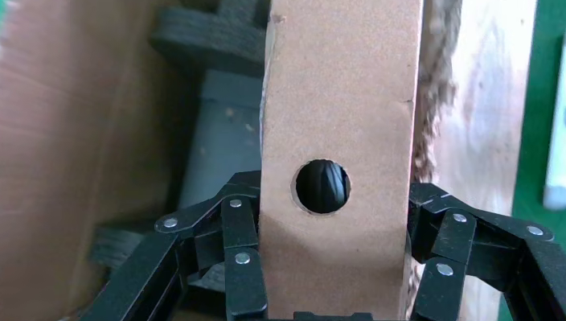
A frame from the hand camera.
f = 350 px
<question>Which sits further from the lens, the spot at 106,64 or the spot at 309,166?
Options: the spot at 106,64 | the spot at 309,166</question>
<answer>the spot at 106,64</answer>
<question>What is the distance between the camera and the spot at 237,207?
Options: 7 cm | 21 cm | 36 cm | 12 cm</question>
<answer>12 cm</answer>
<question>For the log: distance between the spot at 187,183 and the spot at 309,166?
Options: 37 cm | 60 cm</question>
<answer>37 cm</answer>
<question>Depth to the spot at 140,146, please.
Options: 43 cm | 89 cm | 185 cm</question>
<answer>43 cm</answer>
